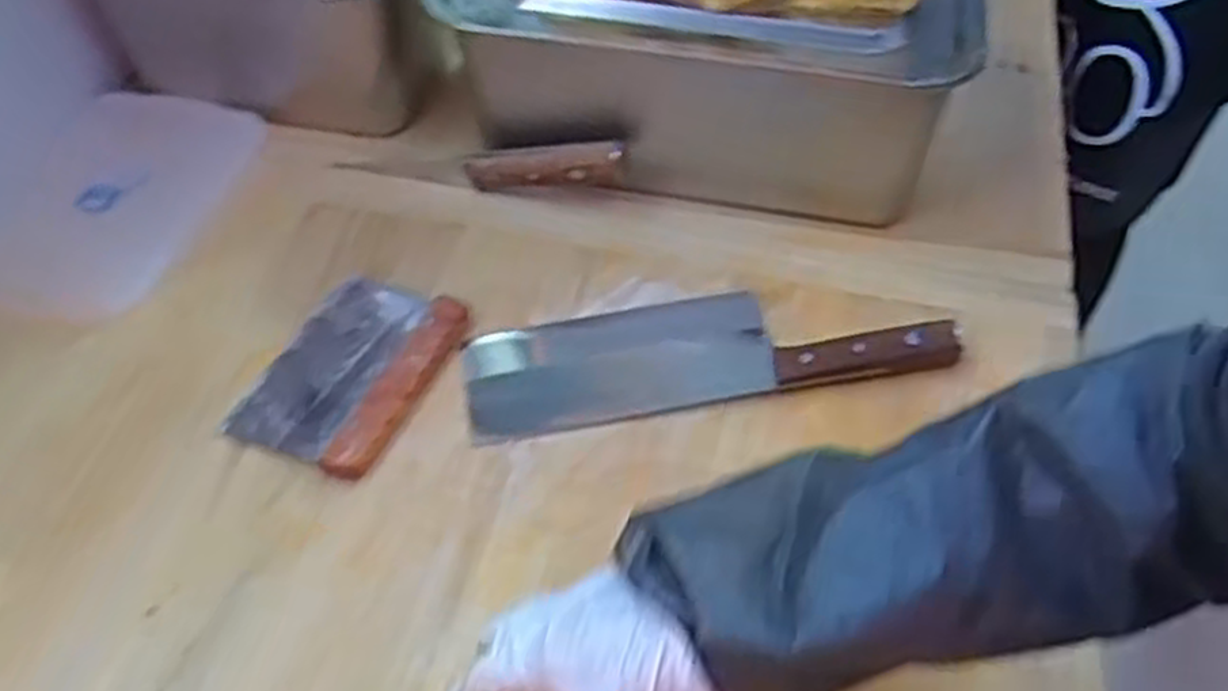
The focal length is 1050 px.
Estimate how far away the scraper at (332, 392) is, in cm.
69.0
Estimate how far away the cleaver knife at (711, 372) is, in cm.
70.3
